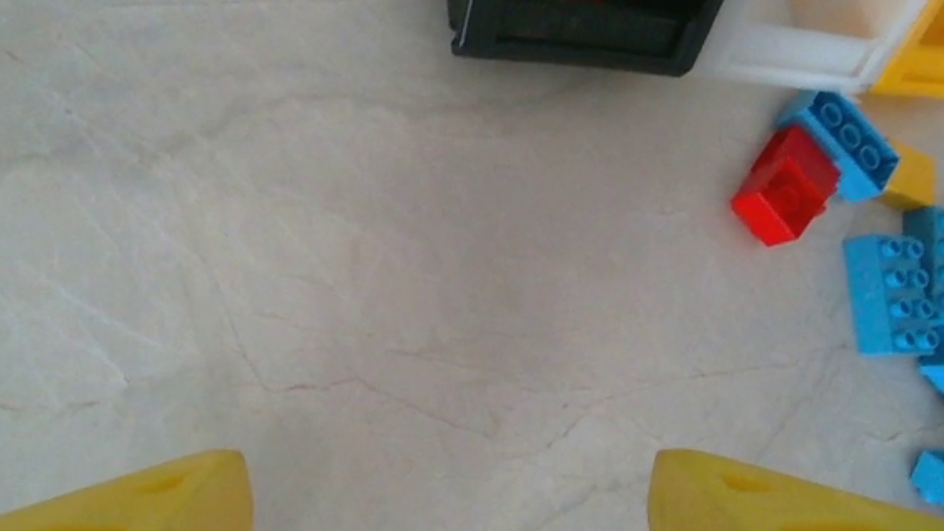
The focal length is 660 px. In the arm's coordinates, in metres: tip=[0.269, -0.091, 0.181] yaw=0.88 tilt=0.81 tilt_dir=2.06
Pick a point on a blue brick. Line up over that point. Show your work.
Blue brick: at (863, 155)
Spot straight below the gripper: (284, 447)
Offset right in the picture: about 0.302 m
Offset up in the picture: about 0.148 m
Picture right, in the arm's axes = (cos(yaw), sin(yaw)) = (cos(0.88), sin(0.88)) = (0.637, 0.771)
Picture up, in the arm's axes = (-sin(yaw), cos(yaw)) = (-0.771, 0.637)
Move = offset right * picture right + offset up * picture up = 0.302 * (0.637, 0.771) + 0.148 * (-0.771, 0.637) = (0.078, 0.327) m
Goal = tip + move = (0.269, -0.091) + (0.078, 0.327) = (0.347, 0.236) m
Distance to move = sqrt(0.078^2 + 0.327^2) = 0.336 m
Lined up to begin with (within 0.02 m)? 0.336 >= 0.02, so no
